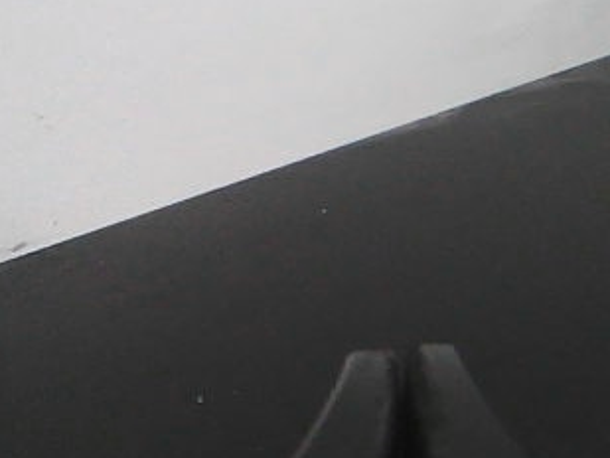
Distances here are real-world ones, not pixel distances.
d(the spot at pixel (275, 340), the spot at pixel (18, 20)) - 34.4 cm.
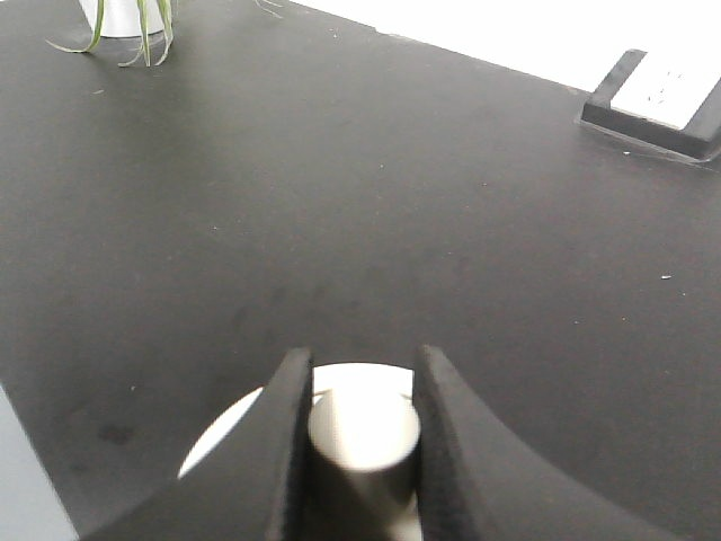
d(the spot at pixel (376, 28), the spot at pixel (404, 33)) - 6.4 cm.
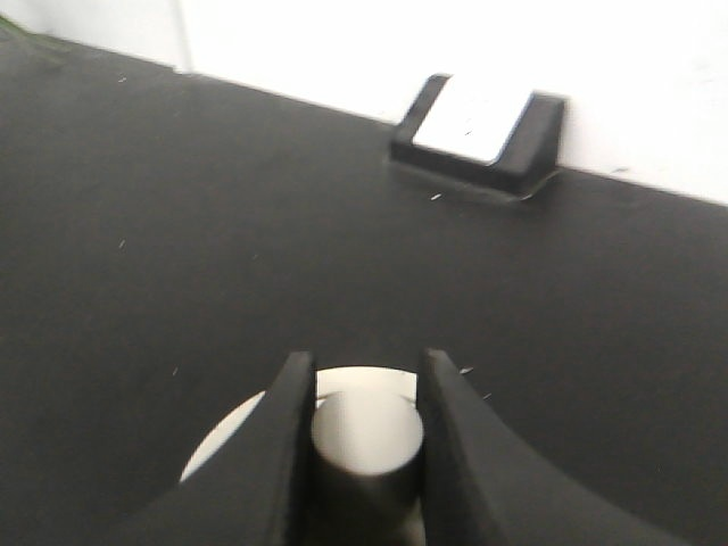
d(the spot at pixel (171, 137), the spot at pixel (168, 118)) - 5.9 cm.
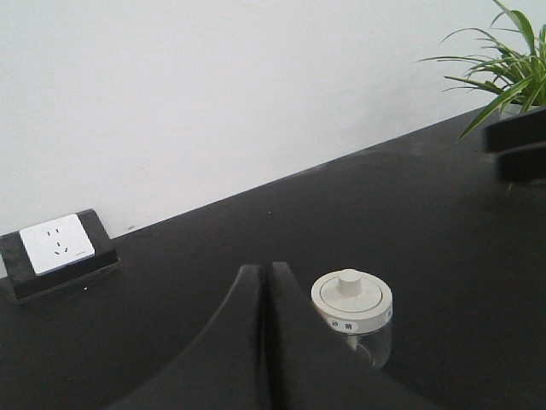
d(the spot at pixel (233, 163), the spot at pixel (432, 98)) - 74.2 cm.
